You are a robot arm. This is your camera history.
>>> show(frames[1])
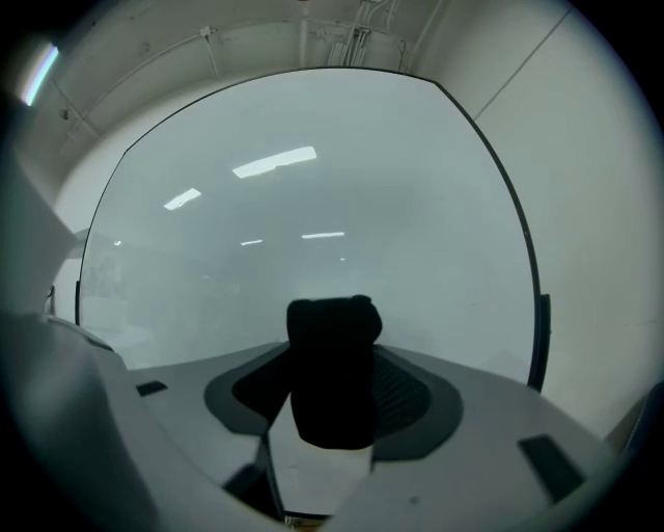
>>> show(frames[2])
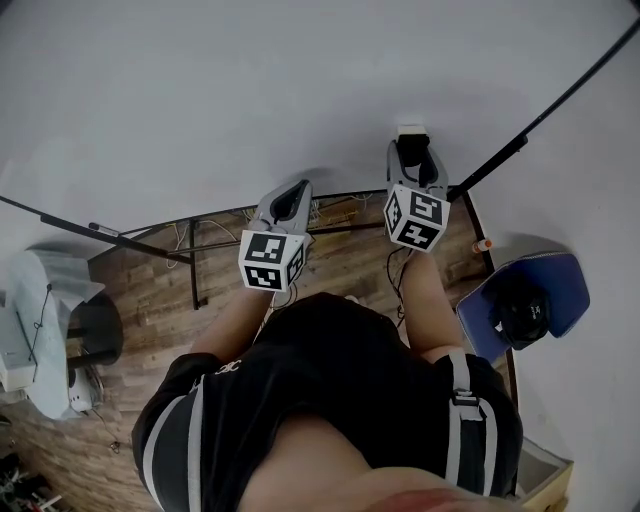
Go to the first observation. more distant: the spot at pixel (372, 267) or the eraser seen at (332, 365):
The spot at pixel (372, 267)
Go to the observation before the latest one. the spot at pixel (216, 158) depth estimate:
0.162 m
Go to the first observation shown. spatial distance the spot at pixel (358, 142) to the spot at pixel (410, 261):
0.151 m
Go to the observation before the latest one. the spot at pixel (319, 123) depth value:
0.170 m
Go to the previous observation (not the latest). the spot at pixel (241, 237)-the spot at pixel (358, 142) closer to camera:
The spot at pixel (241, 237)
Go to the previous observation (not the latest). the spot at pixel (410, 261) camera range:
0.128 m
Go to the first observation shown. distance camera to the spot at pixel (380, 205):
0.139 m
